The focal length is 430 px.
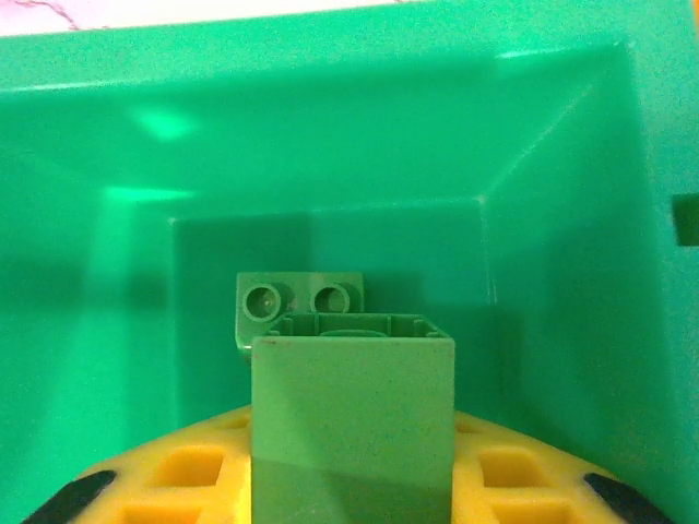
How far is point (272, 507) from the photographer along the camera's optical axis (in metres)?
0.065

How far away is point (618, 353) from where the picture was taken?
0.067 meters

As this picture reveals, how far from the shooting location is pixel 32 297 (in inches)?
3.46

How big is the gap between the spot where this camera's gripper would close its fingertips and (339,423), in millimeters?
30

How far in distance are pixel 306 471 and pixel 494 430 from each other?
0.118 ft

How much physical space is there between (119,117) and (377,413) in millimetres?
65

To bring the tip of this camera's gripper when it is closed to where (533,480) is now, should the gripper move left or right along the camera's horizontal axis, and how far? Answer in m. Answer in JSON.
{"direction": "right", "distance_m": 0.027}

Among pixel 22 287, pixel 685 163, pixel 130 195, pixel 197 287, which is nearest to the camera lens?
pixel 685 163

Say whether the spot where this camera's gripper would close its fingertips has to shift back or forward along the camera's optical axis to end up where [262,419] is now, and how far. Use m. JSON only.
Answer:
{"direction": "back", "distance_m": 0.027}

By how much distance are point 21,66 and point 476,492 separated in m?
0.090

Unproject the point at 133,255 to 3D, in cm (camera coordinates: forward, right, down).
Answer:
(12.3, -6.2, -0.3)

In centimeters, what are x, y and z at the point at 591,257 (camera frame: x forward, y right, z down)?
(7.2, 4.1, -0.1)

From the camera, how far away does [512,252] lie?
0.352ft

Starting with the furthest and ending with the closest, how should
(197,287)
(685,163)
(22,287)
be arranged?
(197,287)
(22,287)
(685,163)

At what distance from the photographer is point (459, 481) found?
61 mm

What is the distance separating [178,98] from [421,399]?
0.060 meters

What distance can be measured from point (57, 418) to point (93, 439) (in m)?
0.013

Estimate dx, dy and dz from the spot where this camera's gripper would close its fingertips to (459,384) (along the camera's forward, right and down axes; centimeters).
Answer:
(3.4, 3.2, -0.1)

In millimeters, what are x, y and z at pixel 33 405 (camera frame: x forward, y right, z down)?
(86, -64, 28)

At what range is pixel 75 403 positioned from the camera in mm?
98

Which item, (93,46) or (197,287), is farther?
(197,287)

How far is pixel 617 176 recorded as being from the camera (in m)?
0.063

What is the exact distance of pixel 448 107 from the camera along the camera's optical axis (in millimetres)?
73

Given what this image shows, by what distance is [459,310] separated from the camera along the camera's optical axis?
129 millimetres

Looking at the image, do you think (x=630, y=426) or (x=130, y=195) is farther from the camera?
(x=130, y=195)

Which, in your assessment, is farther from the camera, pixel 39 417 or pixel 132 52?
pixel 39 417

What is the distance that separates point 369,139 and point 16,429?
89 millimetres
